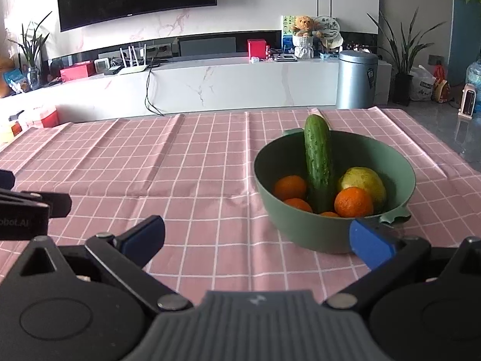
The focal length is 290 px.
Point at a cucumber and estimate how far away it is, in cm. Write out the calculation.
Location: (319, 160)
Edge pixels: (306, 164), (332, 162)
Span in pixels = sqrt((332 - 306)^2 + (164 - 162)^2) = 26 px
Real span: about 3.4 cm
Depth = focal length * real span / span in pixels = 290 * 3.4 / 26 = 37.9 cm
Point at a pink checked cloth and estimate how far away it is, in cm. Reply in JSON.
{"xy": [184, 169], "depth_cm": 48.8}
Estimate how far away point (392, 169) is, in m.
0.359
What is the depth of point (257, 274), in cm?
29.2
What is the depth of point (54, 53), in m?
1.820
